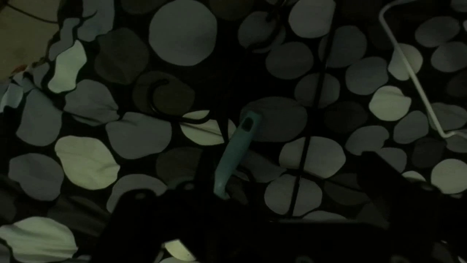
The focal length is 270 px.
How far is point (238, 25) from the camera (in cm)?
33.9
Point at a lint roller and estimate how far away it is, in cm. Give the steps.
Position in the image: (236, 157)
Edge pixels: (225, 149), (243, 157)
Apparent size = sqrt((243 - 225)^2 + (157 - 149)^2) = 20 px
Physical size: about 2.8 cm
Depth = focal length * physical size / apparent size = 270 * 2.8 / 20 = 37.8 cm
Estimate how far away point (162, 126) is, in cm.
37.3
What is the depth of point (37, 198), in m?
0.426
